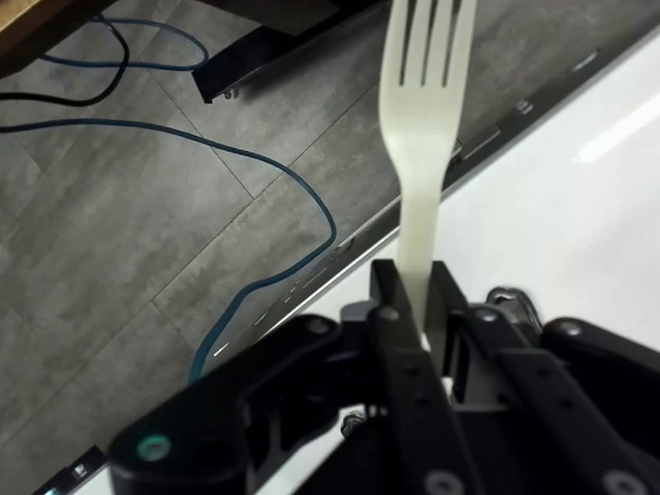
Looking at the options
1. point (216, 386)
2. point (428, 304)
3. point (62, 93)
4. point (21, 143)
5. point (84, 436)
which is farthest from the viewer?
point (84, 436)

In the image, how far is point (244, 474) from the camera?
0.290 ft

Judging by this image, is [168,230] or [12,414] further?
[12,414]

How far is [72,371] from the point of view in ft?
5.46

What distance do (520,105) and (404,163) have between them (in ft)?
0.68

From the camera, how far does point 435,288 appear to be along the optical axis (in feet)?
0.51

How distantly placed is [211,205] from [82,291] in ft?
1.86

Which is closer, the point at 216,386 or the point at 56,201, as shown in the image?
the point at 216,386

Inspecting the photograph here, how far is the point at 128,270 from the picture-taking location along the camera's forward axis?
1475mm

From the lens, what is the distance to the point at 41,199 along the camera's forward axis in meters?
1.50

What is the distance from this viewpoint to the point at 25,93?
132.9 cm

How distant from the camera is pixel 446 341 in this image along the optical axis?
0.14 metres

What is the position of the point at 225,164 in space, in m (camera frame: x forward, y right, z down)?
(1.283, -0.268, -0.212)

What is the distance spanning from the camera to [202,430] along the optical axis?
88 mm

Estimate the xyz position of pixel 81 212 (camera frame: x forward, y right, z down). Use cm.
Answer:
(146.5, -73.1, -10.4)

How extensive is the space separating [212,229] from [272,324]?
1051mm

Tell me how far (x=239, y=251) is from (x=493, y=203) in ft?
3.71

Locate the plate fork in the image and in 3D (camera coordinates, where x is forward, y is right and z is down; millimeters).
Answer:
(423, 147), at (170, 31, -33)
